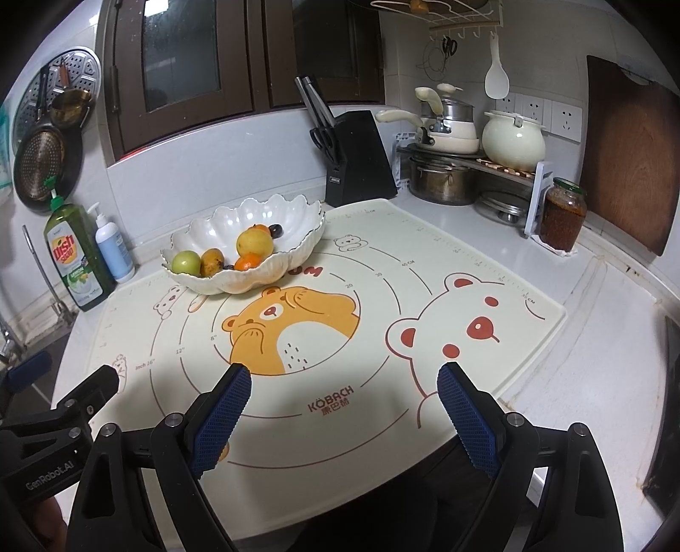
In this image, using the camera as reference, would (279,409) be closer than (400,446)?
No

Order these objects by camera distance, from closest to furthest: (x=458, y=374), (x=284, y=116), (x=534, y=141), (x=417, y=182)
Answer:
(x=458, y=374)
(x=534, y=141)
(x=284, y=116)
(x=417, y=182)

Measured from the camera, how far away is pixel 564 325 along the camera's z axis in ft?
0.868

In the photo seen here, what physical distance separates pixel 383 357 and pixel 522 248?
391 millimetres

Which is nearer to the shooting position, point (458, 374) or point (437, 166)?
point (458, 374)

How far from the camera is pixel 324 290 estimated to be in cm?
35.7

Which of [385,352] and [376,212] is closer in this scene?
[385,352]

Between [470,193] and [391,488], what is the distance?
65.2 cm

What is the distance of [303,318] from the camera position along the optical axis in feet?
1.040

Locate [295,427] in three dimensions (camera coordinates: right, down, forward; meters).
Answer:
(-0.043, 0.119, 0.207)

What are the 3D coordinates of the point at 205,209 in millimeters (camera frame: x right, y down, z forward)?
(-318, -190, 524)

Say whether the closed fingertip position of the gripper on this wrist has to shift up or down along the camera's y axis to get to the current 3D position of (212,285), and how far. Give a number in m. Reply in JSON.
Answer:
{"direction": "up", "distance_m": 0.046}

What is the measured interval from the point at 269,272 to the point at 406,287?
0.181 metres

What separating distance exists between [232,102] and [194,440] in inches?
26.76

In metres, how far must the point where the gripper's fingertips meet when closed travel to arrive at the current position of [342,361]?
0.139

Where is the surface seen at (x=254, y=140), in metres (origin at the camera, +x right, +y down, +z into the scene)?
(-0.201, -0.343, 0.497)

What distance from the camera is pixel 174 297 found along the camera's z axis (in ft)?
1.212

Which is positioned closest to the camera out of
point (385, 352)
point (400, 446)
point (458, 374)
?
point (458, 374)

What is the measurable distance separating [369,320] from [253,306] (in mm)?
155

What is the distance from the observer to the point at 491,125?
0.428 metres

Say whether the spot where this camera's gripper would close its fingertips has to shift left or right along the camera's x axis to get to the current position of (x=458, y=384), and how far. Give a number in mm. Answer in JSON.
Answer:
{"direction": "right", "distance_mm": 42}

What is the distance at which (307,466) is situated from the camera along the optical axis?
0.581ft

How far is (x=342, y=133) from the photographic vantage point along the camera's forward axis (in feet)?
1.554

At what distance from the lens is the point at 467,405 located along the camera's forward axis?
79 mm

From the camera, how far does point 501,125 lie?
0.400m

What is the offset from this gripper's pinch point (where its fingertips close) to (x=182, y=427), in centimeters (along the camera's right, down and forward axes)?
(-5.3, 0.7, -6.5)

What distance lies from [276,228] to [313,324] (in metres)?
0.240
